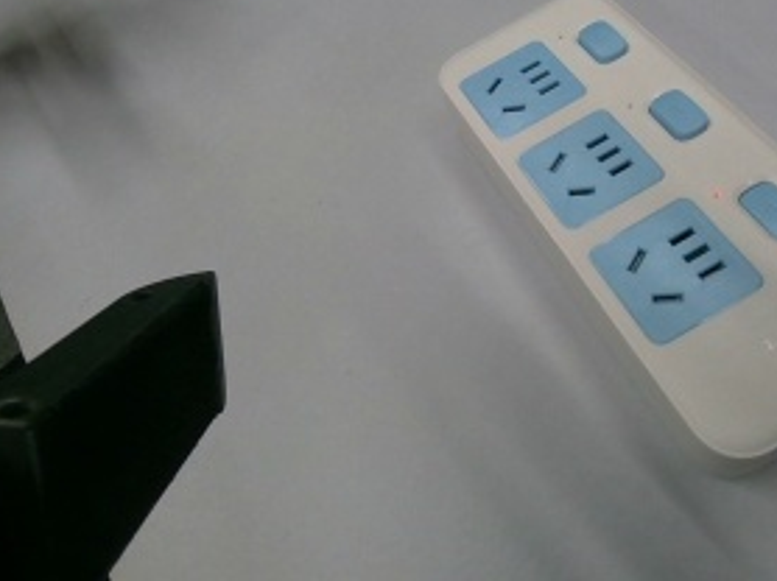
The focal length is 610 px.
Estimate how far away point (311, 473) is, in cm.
19.3
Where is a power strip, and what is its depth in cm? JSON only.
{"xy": [702, 238], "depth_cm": 16.6}
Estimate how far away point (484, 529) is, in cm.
17.2
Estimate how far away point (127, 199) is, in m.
0.280
